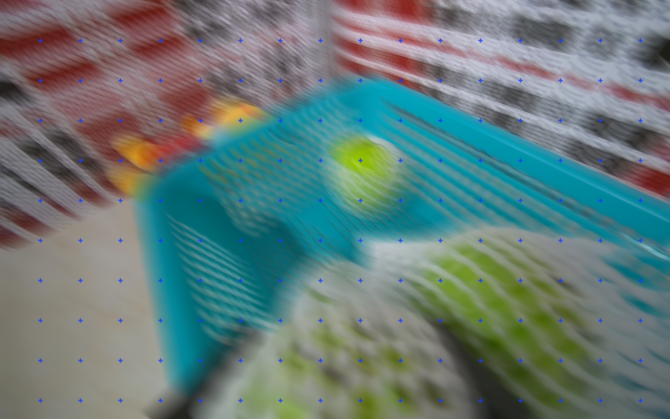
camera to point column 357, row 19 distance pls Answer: about 16.6 inches
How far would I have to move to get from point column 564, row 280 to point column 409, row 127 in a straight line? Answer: about 7.7 inches
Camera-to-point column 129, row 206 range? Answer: about 12.9 inches
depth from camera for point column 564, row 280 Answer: about 3.6 inches
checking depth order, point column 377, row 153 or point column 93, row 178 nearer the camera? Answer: point column 377, row 153
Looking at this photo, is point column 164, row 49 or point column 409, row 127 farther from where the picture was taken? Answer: point column 164, row 49
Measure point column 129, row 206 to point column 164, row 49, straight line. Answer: about 8.6 inches
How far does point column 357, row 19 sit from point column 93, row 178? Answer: about 20.0 inches
